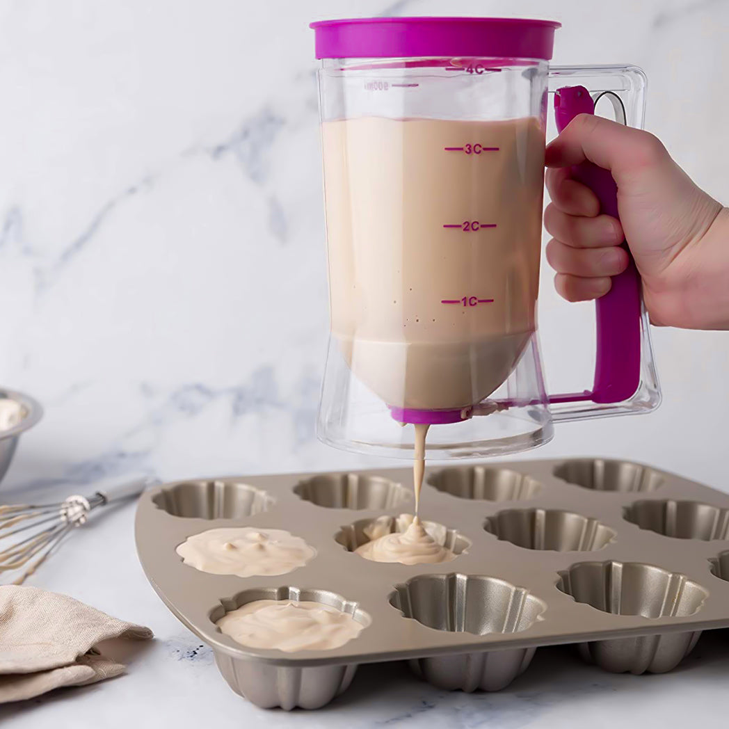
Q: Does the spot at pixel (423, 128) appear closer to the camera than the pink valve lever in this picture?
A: yes
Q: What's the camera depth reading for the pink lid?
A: 0.719 metres
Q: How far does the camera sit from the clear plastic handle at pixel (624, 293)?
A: 0.840 metres
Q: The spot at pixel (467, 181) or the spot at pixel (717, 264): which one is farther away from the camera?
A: the spot at pixel (717, 264)
